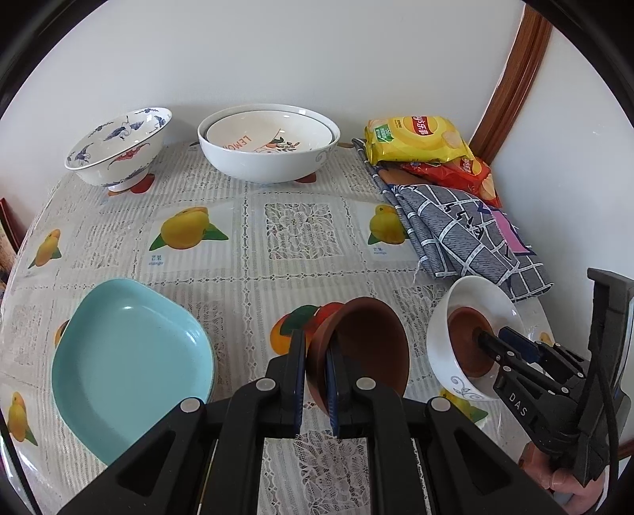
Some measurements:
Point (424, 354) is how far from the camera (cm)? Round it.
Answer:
Approx. 22 centimeters.
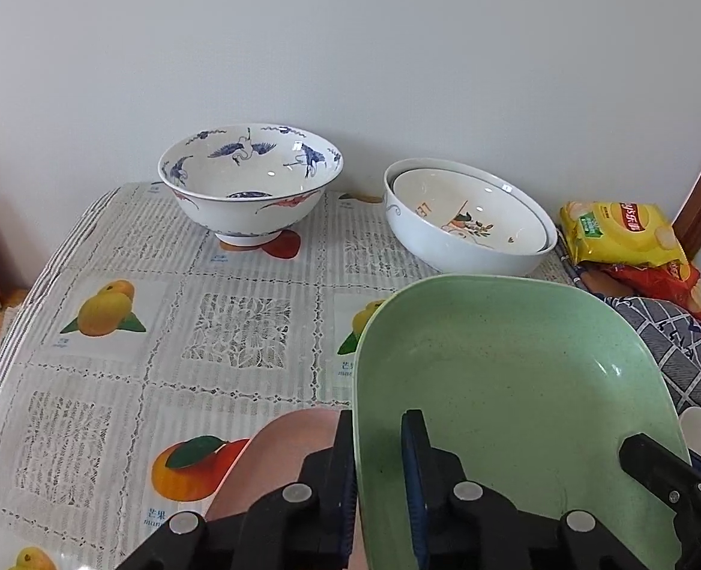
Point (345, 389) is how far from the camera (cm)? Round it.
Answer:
Approx. 26 centimeters.
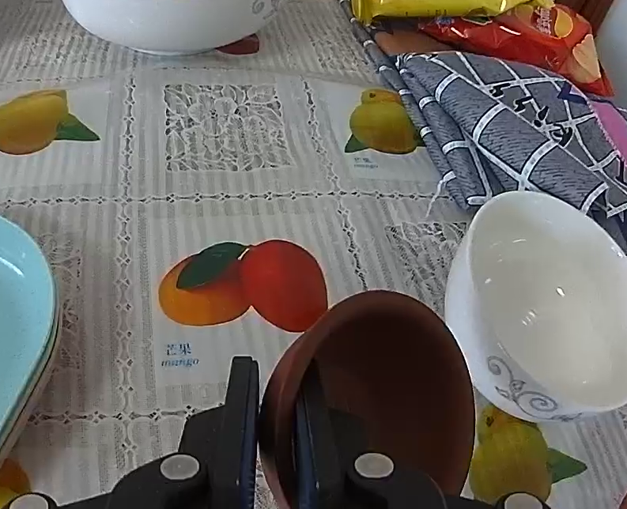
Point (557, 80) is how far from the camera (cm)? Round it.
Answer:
Approx. 36 centimeters.
